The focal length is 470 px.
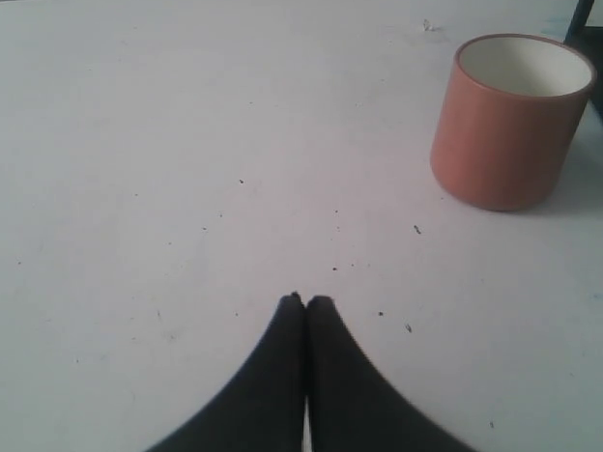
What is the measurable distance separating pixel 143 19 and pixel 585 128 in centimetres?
49.7

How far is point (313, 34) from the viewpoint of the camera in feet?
1.741

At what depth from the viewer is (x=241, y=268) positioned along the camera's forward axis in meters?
0.290

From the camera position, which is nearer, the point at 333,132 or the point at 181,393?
the point at 181,393

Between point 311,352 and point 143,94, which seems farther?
point 143,94

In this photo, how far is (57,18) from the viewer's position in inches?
23.08

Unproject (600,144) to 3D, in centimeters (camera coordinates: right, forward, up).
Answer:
(22.6, 36.1, 6.2)

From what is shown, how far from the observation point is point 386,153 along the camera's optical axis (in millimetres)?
367

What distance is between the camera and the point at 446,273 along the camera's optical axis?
0.922 feet

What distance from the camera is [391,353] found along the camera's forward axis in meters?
0.246

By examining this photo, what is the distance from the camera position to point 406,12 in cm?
56.4

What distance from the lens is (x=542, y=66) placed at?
0.307 m

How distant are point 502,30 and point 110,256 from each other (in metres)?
0.462

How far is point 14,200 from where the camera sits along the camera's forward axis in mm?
340

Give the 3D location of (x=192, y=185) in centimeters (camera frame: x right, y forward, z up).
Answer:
(-8.0, 34.7, 2.9)

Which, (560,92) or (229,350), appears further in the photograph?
(560,92)

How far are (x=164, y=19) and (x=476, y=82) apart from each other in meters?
0.443

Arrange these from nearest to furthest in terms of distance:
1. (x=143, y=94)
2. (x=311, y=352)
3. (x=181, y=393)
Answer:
(x=311, y=352) → (x=181, y=393) → (x=143, y=94)

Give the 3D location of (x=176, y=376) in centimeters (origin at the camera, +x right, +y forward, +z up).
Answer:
(-6.2, 24.2, -7.5)

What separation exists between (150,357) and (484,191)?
0.734ft

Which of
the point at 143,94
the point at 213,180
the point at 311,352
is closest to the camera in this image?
the point at 311,352

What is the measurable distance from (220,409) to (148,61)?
490mm

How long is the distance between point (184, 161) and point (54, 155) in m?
0.105
